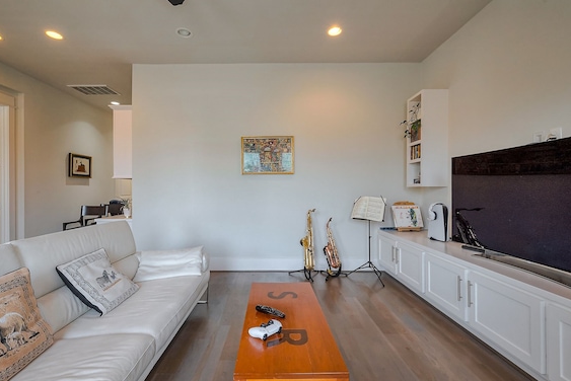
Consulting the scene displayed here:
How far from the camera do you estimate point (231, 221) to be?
360cm

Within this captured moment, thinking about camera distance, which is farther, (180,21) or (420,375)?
(180,21)

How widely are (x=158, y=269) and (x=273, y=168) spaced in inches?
77.8

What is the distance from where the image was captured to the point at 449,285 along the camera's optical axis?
2.20 meters

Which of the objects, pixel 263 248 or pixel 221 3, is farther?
pixel 263 248

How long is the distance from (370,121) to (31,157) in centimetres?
530

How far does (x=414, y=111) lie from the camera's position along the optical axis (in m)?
3.43

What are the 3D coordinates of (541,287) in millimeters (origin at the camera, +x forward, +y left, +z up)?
(1509, -1436, -548)

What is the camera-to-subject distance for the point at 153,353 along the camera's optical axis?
1.32 m

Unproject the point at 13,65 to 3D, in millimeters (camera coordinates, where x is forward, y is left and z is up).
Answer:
(3415, 3910, 1797)

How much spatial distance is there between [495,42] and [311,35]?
5.74ft

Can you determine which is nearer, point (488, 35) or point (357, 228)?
point (488, 35)

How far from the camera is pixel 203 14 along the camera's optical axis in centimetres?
251

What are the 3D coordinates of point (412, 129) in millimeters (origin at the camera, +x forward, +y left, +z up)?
(3427, -1651, 805)

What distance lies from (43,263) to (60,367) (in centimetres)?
69

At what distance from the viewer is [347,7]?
96.9 inches

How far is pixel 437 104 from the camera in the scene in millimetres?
3140

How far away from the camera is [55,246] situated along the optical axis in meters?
1.51

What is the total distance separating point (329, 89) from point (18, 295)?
3692 millimetres

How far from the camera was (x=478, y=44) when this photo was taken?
2.66 m

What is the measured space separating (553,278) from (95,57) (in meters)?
5.00

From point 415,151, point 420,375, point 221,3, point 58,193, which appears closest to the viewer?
point 420,375

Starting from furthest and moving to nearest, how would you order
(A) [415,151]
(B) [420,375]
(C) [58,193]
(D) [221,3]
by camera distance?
(C) [58,193]
(A) [415,151]
(D) [221,3]
(B) [420,375]
